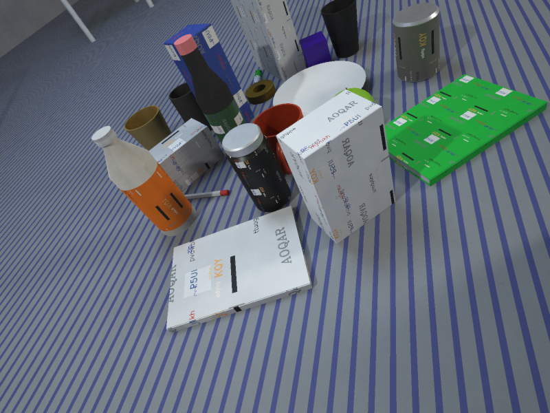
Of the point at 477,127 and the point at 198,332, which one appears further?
the point at 477,127

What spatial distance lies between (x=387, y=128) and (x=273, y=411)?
0.436 m

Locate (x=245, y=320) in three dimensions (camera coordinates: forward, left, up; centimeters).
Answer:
(43.2, 3.7, -14.6)

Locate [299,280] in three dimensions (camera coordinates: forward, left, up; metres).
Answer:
(0.428, -0.031, -0.094)

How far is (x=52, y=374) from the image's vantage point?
484mm

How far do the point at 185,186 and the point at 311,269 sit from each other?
333mm

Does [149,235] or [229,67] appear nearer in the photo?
[149,235]

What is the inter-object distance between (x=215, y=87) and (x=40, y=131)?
980 mm

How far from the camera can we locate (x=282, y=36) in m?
0.731

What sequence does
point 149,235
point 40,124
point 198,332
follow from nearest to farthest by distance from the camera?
point 198,332
point 149,235
point 40,124

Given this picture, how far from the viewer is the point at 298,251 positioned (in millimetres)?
457

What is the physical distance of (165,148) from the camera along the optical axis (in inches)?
25.06

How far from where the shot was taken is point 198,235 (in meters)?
0.564

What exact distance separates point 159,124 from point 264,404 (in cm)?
57.0

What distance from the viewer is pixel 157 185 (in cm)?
51.7

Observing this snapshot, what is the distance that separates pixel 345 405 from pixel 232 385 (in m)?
0.129

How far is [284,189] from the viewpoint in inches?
20.43

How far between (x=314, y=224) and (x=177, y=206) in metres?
0.228

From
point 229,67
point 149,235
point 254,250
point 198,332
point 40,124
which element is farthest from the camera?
point 40,124

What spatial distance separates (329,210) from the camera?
41.2 centimetres

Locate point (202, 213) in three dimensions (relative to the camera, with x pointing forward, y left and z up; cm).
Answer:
(59.7, 12.8, -1.3)

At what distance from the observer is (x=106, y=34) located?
6.078 ft
